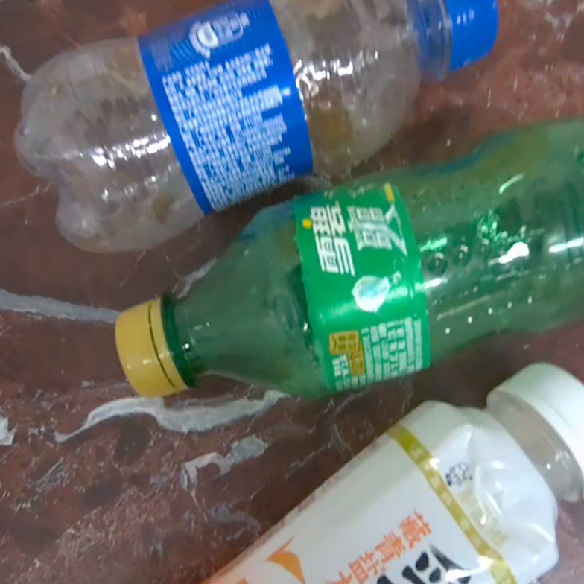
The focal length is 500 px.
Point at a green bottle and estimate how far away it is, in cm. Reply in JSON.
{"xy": [371, 275], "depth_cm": 13.8}
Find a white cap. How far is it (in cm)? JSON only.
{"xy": [544, 387], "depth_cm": 15.7}
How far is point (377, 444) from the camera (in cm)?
16.6
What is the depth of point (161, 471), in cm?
20.0
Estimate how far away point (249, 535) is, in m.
0.195
